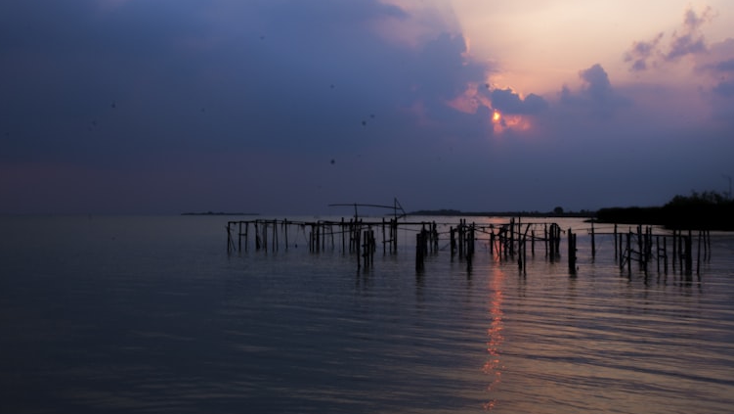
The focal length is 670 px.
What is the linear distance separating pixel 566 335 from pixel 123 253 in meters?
36.3

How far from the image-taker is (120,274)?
28931 millimetres

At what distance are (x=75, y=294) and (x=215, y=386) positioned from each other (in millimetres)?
14104

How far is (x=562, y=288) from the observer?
21.7 metres

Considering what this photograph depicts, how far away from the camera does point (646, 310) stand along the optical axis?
16.4 metres

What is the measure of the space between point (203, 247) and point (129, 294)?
31667mm

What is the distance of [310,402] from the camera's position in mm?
8731

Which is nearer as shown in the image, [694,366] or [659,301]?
[694,366]

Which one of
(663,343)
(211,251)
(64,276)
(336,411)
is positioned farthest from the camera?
(211,251)

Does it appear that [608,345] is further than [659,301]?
No

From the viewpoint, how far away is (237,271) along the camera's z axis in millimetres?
29782

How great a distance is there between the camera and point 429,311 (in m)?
16.6

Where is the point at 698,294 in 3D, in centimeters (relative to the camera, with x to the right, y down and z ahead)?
(972, 255, 1977)

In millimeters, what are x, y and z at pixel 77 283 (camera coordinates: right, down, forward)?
(-10738, 2830, 25195)

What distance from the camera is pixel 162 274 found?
2881 centimetres

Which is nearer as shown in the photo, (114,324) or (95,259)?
(114,324)

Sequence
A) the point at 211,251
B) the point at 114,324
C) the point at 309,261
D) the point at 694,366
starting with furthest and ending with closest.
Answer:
the point at 211,251 → the point at 309,261 → the point at 114,324 → the point at 694,366

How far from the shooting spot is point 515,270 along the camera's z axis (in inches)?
1128

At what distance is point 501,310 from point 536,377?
267 inches

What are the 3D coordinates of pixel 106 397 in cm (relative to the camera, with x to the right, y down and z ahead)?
(-351, 256, 918)

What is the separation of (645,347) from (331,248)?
3780 cm

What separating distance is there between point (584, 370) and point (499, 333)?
10.9 ft

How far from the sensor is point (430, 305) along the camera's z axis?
58.1ft
